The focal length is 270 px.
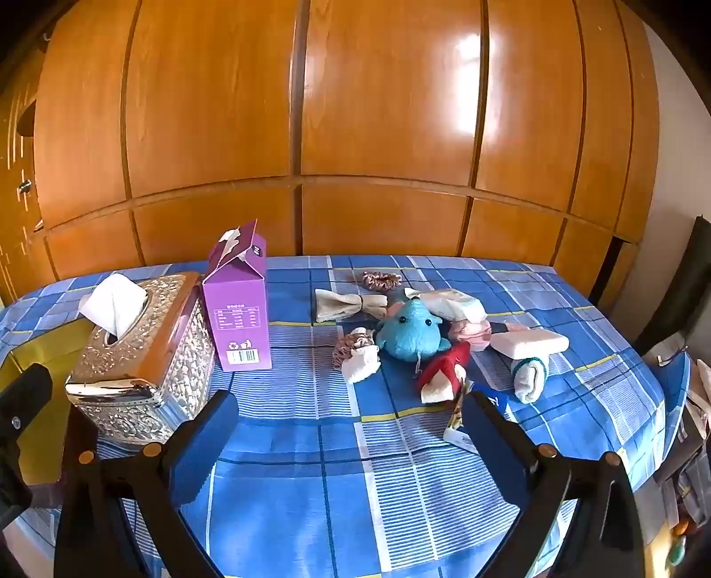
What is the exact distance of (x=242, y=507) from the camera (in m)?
0.16

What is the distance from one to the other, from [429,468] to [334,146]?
52.0cm

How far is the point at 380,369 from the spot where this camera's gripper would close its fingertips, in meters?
0.19

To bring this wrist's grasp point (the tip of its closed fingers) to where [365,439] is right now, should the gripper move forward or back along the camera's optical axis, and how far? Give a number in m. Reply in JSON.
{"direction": "forward", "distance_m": 0.104}

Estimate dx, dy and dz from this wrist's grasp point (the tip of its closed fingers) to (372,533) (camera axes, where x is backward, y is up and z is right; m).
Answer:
(-0.028, -0.134, 0.016)

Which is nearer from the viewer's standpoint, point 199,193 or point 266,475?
point 266,475

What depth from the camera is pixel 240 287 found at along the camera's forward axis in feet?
0.76

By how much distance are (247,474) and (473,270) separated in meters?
0.55

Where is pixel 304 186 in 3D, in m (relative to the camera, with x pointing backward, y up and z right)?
(-0.487, 0.242, -0.087)

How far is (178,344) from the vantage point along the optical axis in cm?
19.0

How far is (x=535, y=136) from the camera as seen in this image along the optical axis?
1.480ft

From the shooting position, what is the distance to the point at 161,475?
0.175 feet

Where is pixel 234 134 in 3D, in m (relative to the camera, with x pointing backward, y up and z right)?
(-0.400, 0.329, -0.214)

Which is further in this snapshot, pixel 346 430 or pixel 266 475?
pixel 346 430

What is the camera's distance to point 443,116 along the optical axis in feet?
1.41

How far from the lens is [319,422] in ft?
0.81

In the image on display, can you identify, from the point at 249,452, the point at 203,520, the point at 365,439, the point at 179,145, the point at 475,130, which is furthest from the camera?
the point at 475,130

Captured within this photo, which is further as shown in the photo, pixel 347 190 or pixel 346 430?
pixel 347 190

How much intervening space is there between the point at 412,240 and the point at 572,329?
0.40 m

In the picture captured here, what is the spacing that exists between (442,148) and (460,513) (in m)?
0.60

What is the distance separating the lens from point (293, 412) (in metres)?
0.25

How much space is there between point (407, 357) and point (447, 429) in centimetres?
9.7

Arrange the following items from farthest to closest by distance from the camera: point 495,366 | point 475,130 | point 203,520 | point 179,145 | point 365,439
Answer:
point 475,130 → point 179,145 → point 495,366 → point 365,439 → point 203,520

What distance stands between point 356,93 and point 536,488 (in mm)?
567

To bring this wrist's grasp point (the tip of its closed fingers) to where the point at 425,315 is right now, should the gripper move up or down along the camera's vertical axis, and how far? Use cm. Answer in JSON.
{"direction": "up", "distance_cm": 3.1}

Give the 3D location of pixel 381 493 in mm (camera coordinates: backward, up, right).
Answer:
(-187, -150, 26)

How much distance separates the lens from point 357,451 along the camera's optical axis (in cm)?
22.2
